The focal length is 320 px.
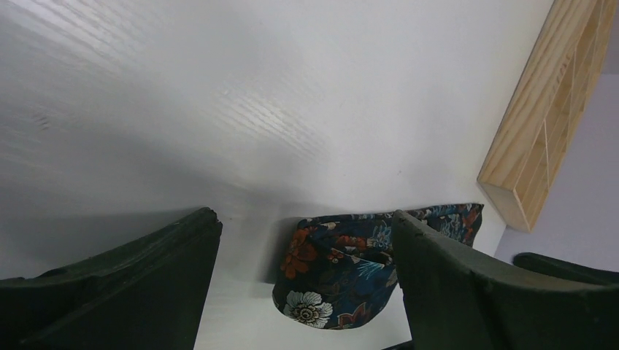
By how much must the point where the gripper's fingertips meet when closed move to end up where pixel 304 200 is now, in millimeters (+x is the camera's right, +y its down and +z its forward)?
(-1, -3, 50)

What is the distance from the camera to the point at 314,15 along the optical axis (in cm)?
16.0

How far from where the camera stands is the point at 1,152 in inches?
3.67

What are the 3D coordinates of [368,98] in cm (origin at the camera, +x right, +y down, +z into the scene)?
(3.7, -5.4, 21.4)

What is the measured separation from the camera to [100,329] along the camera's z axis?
0.07 meters

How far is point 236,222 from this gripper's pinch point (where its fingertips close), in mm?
40

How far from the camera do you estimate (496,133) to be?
46.5 centimetres

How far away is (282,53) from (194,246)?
0.10 m

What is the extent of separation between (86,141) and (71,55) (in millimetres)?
28

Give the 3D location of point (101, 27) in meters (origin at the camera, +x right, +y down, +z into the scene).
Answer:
(-0.068, -0.049, 0.101)

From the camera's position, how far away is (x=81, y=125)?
0.10m

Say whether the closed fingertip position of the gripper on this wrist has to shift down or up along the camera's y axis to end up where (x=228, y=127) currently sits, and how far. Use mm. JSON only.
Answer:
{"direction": "up", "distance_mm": 40}

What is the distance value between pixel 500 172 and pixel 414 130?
0.25 metres

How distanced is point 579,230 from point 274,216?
2.778 feet

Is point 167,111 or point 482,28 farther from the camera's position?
point 482,28

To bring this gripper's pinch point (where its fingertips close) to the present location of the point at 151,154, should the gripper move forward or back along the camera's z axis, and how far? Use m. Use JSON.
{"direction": "back", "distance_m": 0.025}

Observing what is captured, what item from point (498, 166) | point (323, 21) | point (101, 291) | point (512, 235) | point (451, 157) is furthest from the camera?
point (512, 235)

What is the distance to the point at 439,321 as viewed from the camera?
0.289ft

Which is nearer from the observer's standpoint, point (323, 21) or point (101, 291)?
point (101, 291)

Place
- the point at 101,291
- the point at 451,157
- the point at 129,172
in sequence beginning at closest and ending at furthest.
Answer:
1. the point at 101,291
2. the point at 129,172
3. the point at 451,157

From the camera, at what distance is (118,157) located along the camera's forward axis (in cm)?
11.6

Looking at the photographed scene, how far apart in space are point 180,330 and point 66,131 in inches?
3.00

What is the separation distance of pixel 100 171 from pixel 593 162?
982 millimetres

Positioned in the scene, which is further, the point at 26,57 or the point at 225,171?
the point at 225,171

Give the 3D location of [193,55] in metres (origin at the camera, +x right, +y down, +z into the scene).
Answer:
(-0.047, -0.049, 0.124)

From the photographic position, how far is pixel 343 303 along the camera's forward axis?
17.7 centimetres

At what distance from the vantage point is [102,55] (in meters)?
0.10
